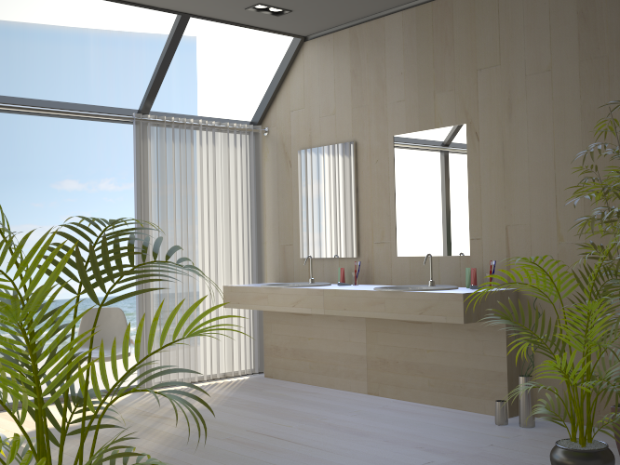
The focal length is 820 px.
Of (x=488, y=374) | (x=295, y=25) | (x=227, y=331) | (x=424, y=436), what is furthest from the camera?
(x=227, y=331)

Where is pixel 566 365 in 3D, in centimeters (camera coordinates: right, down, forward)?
(109, 57, 350)

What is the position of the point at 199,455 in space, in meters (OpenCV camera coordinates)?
(-0.57, 1.15, 4.26)

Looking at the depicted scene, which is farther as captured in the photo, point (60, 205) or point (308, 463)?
point (60, 205)

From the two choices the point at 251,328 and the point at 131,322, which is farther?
the point at 131,322

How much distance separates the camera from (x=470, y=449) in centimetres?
425

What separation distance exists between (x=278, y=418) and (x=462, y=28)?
2784 mm

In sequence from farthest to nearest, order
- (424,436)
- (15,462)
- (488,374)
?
(488,374) → (424,436) → (15,462)

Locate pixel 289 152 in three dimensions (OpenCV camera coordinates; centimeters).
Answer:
(-17, -66, 677)

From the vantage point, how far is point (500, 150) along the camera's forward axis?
5.18 metres

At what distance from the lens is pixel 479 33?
530 centimetres

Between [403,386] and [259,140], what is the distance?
2.48 metres

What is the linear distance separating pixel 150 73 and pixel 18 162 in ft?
10.4

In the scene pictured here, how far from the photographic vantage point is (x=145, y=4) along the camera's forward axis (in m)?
5.62

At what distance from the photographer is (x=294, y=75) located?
671cm

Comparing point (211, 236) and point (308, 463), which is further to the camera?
point (211, 236)

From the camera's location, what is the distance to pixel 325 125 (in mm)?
6428

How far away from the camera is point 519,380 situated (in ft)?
15.6

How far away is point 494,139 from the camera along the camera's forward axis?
5.21 m

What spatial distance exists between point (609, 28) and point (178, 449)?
3318 mm

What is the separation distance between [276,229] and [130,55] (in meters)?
10.8

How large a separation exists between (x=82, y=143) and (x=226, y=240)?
10.3 metres

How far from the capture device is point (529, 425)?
185 inches
